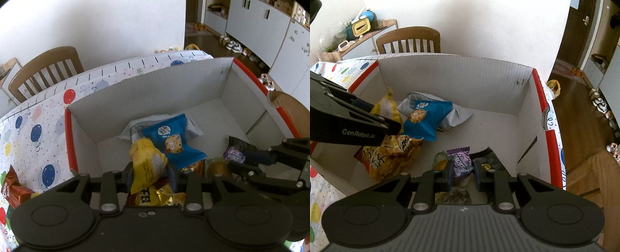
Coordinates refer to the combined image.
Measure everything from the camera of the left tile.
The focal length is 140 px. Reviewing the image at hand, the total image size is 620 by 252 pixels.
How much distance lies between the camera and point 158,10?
0.698 m

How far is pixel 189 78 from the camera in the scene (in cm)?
20.2

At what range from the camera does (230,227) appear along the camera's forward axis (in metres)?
0.043

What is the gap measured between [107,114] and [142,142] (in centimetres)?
8.1

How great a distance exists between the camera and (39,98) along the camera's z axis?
12.59 inches

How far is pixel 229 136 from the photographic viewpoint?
21.1 cm

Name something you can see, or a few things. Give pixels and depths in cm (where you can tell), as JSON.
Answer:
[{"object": "blue cookie packet", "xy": [172, 139], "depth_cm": 17.6}, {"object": "red-brown packet", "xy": [13, 190]}, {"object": "balloon-print tablecloth", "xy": [42, 120], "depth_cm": 28.3}, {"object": "yellow packet", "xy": [147, 162], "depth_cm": 13.1}]

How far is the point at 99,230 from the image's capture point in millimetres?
45

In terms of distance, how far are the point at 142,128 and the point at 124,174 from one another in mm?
108

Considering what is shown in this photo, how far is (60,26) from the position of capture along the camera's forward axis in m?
0.567

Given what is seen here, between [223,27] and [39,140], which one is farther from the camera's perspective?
[223,27]

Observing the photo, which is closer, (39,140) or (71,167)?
(71,167)

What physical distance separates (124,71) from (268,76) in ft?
5.902

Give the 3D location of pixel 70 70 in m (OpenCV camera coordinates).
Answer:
(-0.394, -0.298, 0.567)

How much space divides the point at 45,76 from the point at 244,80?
0.809 metres

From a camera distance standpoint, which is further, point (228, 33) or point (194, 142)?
point (228, 33)

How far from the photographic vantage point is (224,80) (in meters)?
0.230

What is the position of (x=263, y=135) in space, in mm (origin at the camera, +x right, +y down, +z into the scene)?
(181, 5, 186)
